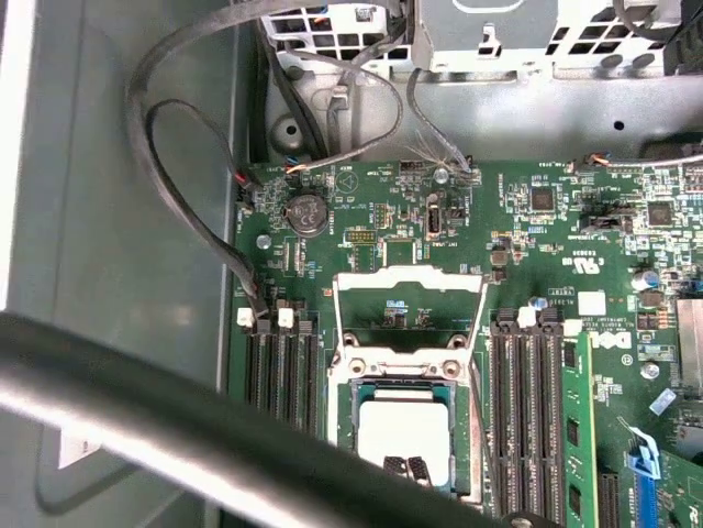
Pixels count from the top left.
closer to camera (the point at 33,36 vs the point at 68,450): the point at 33,36
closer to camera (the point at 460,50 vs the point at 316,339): the point at 460,50
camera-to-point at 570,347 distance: 19.8 cm
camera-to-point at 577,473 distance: 19.0 cm
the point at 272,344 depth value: 22.0 cm
